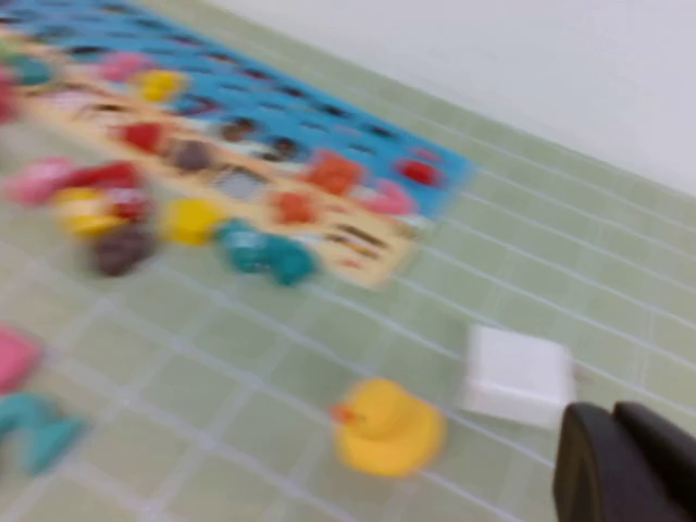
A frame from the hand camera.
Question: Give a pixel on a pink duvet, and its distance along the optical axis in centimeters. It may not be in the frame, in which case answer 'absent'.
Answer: absent

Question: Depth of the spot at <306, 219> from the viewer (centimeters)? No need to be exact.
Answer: ~42 centimeters

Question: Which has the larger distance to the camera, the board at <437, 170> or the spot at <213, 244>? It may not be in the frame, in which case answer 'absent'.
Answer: The board at <437, 170>

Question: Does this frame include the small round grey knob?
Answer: No

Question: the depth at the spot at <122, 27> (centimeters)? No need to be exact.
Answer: ~54 centimeters

